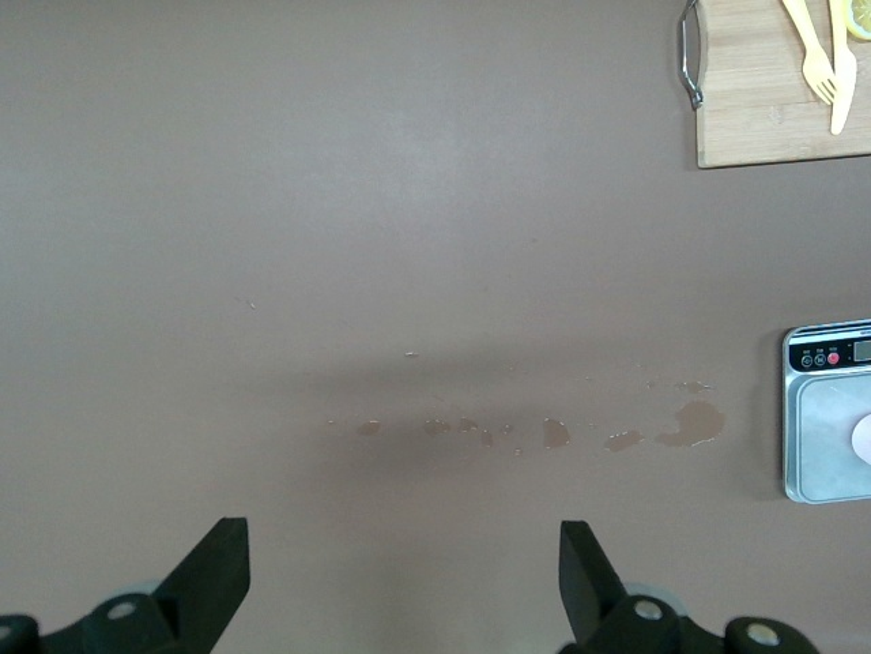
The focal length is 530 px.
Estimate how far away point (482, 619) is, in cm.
63.1
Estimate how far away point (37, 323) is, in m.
0.563
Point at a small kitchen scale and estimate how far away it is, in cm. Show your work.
Location: (826, 357)
Edge pixels: (826, 324), (826, 502)
Size in pixels = 502 - 324 = 178 px
Real size ~ 19.5 cm
Depth = focal length * real size / size in pixels = 530 * 19.5 / 178 = 58.1 cm
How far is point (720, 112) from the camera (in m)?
0.531
